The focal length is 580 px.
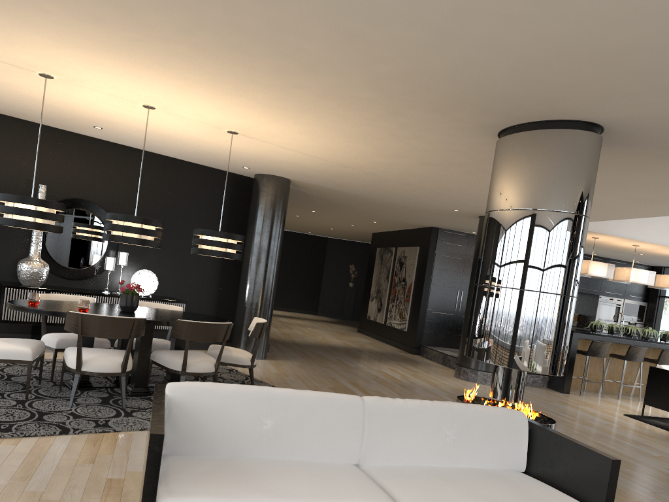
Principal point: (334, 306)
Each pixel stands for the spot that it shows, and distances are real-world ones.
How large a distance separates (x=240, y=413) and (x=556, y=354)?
2570mm

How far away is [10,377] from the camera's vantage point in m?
5.43

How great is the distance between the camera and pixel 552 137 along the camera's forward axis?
4.19 metres

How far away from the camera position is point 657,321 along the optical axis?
536 inches

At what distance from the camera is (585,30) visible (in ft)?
9.20

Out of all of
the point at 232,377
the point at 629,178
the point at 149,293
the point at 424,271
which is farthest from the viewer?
the point at 424,271

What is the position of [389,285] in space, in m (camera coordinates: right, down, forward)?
(1.34, -0.49, 14.01)

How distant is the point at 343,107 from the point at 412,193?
380cm

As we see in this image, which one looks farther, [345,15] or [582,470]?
[345,15]

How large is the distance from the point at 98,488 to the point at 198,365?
7.16 feet

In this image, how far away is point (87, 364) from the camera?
4.79 m

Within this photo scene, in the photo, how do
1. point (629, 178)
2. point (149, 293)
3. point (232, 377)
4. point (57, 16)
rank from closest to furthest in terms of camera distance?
1. point (57, 16)
2. point (629, 178)
3. point (232, 377)
4. point (149, 293)

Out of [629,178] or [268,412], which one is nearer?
[268,412]

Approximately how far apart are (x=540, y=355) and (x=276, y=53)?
2.77 m

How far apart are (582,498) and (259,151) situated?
5.41m

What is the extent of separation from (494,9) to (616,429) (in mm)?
6062

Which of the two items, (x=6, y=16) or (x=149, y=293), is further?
(x=149, y=293)

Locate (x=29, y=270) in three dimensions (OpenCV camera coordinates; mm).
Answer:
(-3567, -420, 6735)

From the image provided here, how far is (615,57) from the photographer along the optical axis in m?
3.05

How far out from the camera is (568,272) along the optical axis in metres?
4.18

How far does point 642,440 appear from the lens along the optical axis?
6.75 m

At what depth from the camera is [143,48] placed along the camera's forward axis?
394 cm

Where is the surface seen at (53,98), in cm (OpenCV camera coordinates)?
(-277, -205, 570)
